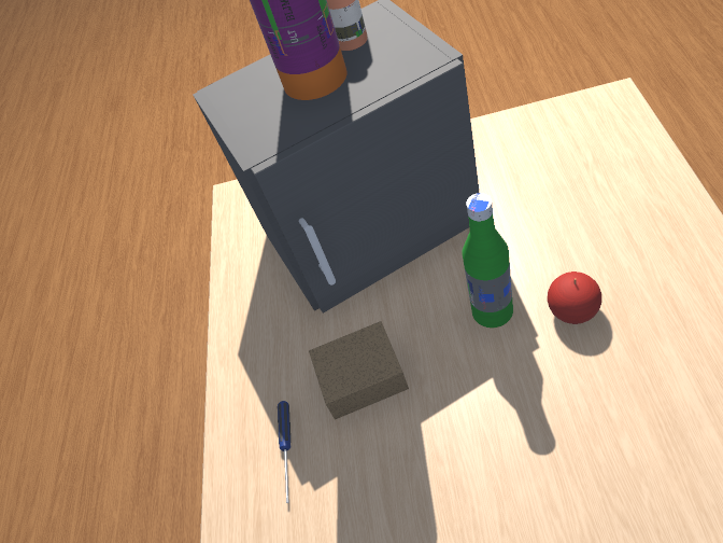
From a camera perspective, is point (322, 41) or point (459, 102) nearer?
point (322, 41)

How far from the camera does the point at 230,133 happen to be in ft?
2.738

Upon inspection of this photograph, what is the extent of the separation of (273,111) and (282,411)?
0.406 meters

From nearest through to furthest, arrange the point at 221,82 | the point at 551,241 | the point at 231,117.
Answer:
the point at 231,117, the point at 221,82, the point at 551,241

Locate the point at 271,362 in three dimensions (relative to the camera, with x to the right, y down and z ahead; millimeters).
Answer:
(-135, 137, 973)

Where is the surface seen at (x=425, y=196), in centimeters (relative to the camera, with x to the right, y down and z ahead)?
(9.4, -11.0, 94.4)

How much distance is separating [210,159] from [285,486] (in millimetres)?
1925

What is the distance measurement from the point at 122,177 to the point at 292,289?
182.4 cm

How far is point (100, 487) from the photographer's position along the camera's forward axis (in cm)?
178.2

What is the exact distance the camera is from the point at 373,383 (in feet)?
2.807

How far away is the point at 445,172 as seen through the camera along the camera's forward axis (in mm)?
932

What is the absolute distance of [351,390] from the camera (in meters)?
0.857

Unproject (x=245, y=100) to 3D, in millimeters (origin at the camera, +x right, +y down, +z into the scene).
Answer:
(-155, -229, 872)

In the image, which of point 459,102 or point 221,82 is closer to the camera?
point 459,102

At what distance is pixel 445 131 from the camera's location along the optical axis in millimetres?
879

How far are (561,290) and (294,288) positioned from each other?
0.424 m

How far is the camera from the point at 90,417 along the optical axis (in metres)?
1.932

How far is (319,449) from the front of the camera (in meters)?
0.869

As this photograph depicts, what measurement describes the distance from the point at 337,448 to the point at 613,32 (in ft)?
7.316

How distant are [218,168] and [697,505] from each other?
2125mm

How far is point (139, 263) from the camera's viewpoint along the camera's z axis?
7.507ft

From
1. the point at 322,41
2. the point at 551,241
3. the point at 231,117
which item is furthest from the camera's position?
the point at 551,241
